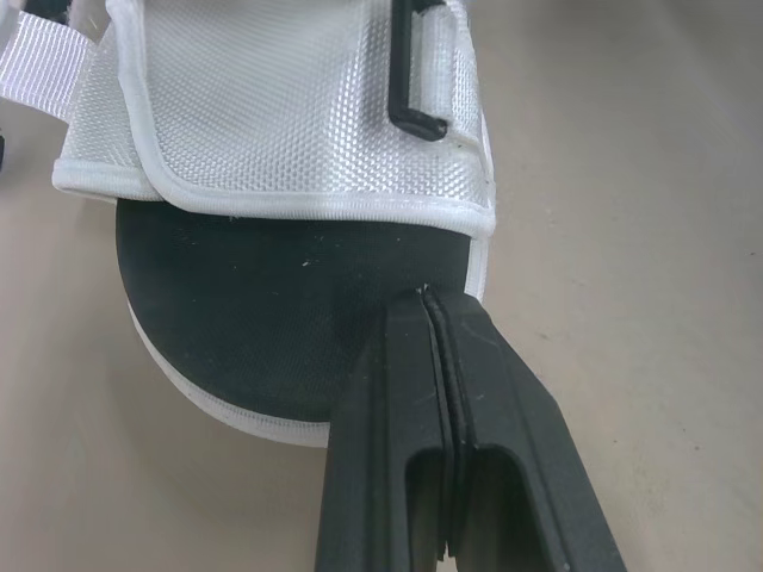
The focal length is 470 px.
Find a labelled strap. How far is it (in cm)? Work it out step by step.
Position in the image: (45, 54)
Opposite edges: (28, 105), (56, 23)
Size in the image = sqrt((56 - 28)^2 + (105 - 23)^2) = 87 px
Actual size ≈ 2.6 cm
Distance = focal length * actual size / size in the image = 470 * 2.6 / 87 = 14.0 cm
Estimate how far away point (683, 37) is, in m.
0.161
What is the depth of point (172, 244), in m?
0.113
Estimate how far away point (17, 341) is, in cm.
15.7
